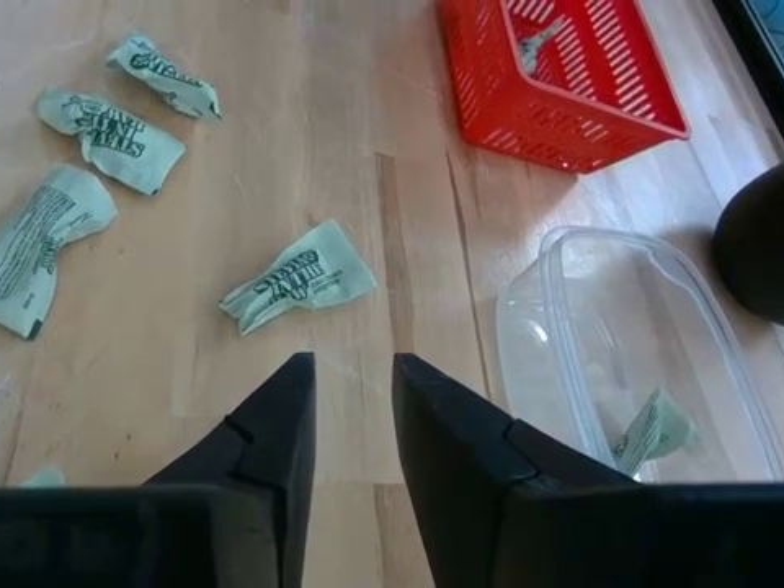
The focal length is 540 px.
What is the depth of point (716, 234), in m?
0.331
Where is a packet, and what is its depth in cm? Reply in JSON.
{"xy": [8, 278], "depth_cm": 16.9}
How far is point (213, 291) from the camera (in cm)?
20.0
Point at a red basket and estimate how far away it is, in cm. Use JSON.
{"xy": [570, 116], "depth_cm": 26.1}
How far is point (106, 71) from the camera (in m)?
0.223
